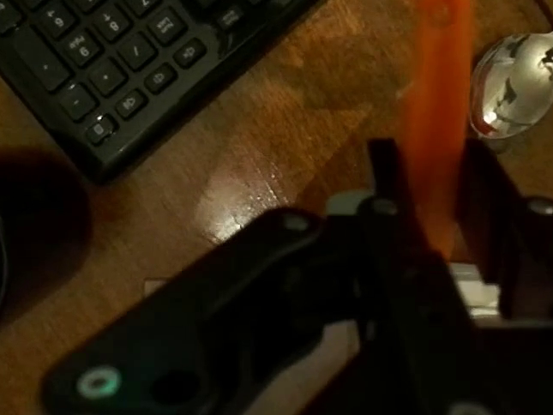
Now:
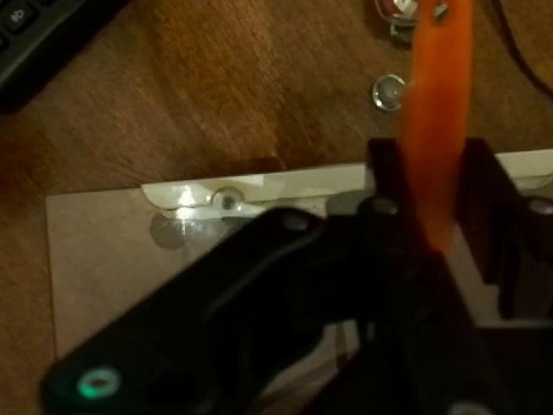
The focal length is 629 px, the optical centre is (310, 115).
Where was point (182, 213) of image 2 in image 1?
hidden
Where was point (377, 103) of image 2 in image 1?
hidden
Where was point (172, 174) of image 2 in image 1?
hidden
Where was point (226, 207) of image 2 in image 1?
hidden
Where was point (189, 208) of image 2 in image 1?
hidden
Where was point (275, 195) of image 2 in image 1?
hidden
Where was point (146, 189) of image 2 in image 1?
hidden
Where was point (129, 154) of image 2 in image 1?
[217, 232]
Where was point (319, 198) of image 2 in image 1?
hidden
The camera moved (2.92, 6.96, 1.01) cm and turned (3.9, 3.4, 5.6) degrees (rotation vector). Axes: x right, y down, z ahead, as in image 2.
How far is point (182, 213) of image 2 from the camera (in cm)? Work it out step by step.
In image 1: hidden, so can't triangulate
Depth by eye ≈ 27.7 cm
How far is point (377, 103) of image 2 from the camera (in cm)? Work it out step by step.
In image 1: hidden, so can't triangulate
Depth by eye ≈ 32.3 cm
